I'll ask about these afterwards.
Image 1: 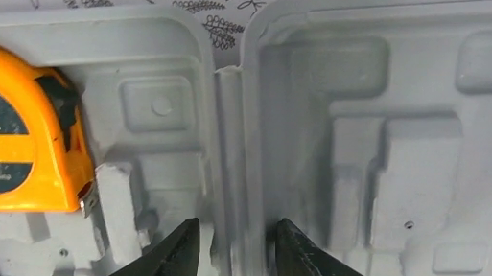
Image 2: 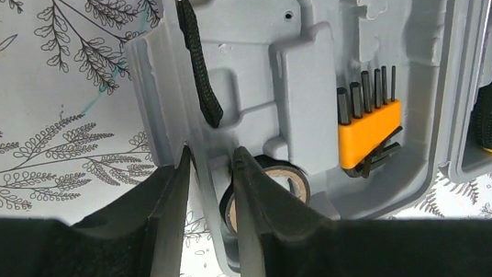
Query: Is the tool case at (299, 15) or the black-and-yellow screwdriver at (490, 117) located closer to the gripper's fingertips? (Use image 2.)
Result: The tool case
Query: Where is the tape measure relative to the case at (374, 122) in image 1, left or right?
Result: Left
